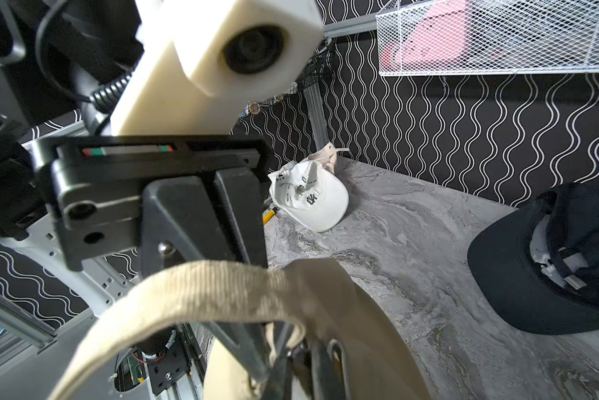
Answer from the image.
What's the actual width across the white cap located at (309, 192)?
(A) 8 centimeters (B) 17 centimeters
(B) 17 centimeters

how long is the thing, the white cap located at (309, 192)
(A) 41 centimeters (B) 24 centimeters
(B) 24 centimeters

